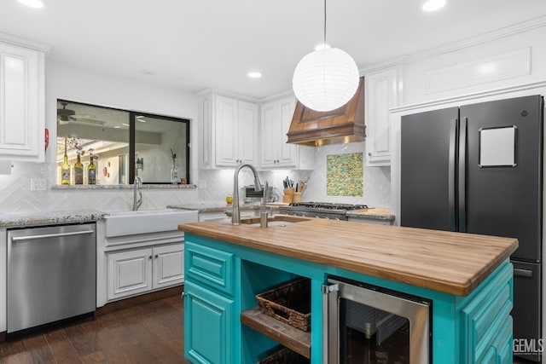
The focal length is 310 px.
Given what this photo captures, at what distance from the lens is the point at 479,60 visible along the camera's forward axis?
110 inches

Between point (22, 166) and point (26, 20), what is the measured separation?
1.40 m

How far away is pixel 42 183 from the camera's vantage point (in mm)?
3182

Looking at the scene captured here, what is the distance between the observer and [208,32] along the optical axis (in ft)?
8.87

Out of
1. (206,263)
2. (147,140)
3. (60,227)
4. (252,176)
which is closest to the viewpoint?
(206,263)

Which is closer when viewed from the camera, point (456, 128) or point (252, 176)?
point (456, 128)

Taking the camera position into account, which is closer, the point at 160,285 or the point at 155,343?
the point at 155,343

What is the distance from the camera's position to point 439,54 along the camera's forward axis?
302 cm

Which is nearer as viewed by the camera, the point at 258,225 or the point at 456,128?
the point at 258,225

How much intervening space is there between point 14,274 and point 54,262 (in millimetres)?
268

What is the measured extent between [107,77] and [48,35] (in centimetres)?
95

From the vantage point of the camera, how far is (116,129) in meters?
3.85

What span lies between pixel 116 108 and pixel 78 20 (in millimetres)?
1417

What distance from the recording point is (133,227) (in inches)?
120

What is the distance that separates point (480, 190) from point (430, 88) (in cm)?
129

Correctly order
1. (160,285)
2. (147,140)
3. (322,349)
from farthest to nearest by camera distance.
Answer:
(147,140) → (160,285) → (322,349)

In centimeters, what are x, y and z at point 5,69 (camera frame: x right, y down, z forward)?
(-236, -99, 271)

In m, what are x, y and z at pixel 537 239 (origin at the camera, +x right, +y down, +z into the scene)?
(1.80, 0.39, 2.09)

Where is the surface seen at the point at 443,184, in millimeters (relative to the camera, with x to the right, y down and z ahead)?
(1368, 21, 2469)

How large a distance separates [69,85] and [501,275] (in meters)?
4.11

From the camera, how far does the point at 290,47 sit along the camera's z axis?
118 inches

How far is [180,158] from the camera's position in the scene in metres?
4.43

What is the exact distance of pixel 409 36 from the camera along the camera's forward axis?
277 centimetres
